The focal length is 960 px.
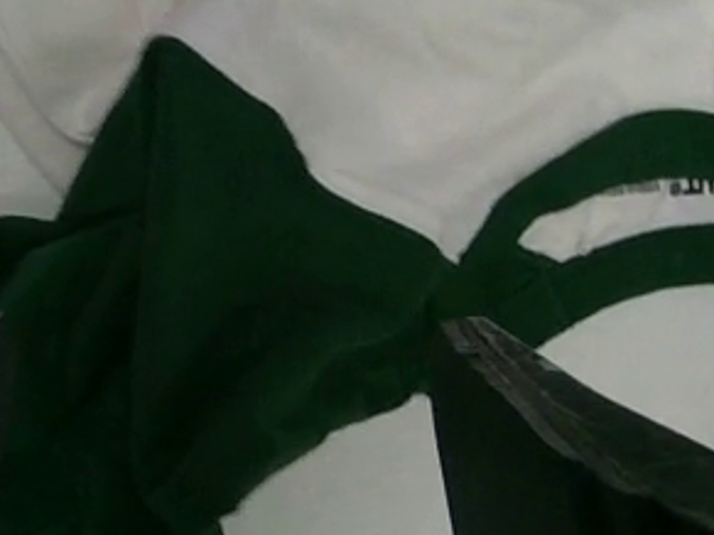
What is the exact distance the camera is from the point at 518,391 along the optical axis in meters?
0.110

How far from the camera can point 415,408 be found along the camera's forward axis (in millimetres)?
341

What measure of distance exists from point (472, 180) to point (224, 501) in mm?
130

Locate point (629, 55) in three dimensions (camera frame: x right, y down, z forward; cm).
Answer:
(9.3, -7.4, 33.9)

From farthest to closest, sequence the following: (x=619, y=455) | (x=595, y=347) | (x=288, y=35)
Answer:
(x=595, y=347)
(x=288, y=35)
(x=619, y=455)

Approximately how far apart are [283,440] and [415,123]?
104 mm

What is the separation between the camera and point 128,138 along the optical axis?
0.806ft

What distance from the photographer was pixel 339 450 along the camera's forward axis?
33.3cm

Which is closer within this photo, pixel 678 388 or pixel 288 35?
pixel 288 35

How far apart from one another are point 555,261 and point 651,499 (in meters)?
0.273

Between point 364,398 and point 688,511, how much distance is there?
22.0 cm

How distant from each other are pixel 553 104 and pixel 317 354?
13.5cm

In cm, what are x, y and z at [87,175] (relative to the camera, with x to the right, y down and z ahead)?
(-7.5, -2.6, 26.1)

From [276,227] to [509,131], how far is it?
3.97 inches

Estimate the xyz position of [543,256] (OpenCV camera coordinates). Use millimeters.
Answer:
(64, -4, 345)

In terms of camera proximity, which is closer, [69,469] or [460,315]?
[69,469]

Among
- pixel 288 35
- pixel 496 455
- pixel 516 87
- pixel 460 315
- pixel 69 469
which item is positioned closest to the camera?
pixel 496 455

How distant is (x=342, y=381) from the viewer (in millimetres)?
261

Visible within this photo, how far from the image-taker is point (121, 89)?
0.805 feet

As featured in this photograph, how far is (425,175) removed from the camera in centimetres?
28.0

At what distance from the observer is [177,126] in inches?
8.70

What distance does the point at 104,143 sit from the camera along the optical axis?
25.4 centimetres

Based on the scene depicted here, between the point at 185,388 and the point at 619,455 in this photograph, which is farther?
the point at 185,388
